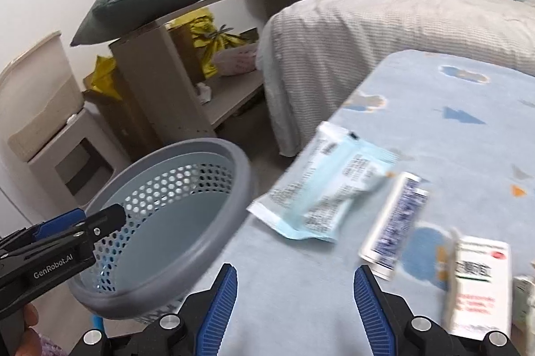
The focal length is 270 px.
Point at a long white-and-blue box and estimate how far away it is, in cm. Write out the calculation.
Pixel: (394, 224)
Opposite edges: (377, 217), (408, 231)
Size in the image = √((408 − 377)² + (231 − 217)²) = 34 px
Real size ≈ 2.4 cm
Depth = focal length × real size ÷ size in the image = 270 × 2.4 ÷ 34 = 19.1 cm
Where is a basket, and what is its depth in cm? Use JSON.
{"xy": [207, 151], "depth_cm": 35.8}
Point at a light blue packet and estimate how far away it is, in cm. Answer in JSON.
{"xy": [327, 189], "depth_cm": 20.0}
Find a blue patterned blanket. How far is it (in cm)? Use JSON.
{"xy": [496, 118], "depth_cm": 26.4}
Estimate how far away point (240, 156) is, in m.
0.297
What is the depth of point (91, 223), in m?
0.148
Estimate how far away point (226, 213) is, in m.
0.231
